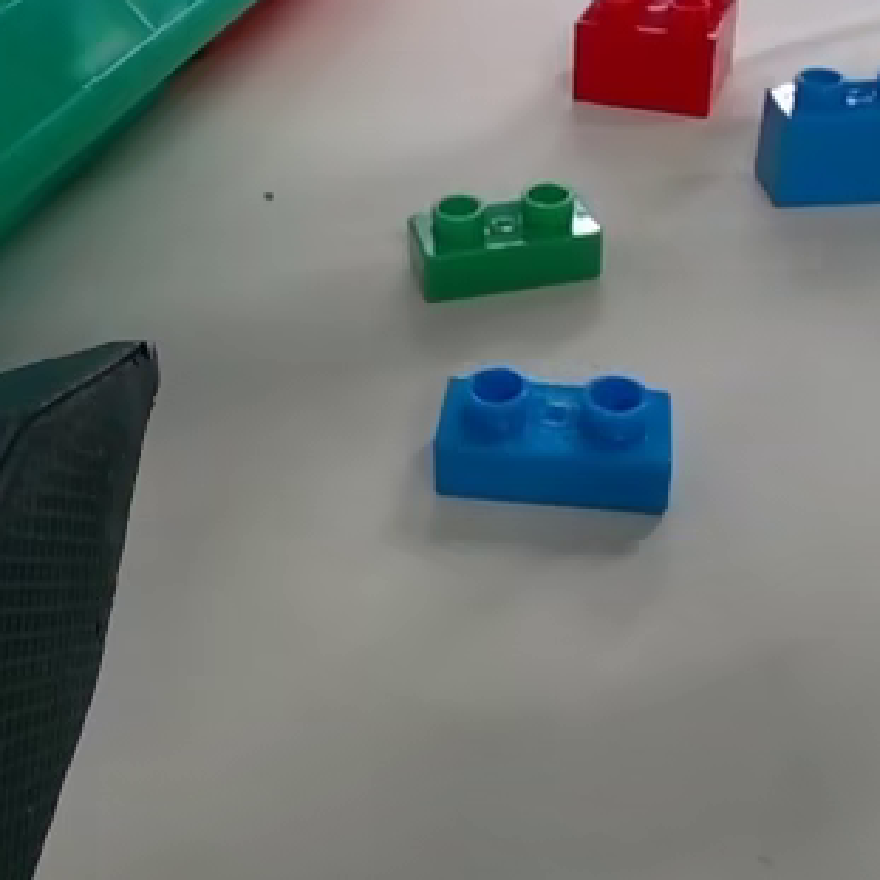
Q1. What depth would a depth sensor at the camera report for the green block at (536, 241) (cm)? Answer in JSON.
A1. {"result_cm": 19.8}

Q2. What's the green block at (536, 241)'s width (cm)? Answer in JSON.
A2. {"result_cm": 1.6}

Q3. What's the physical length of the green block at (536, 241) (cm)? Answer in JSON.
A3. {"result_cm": 3.4}

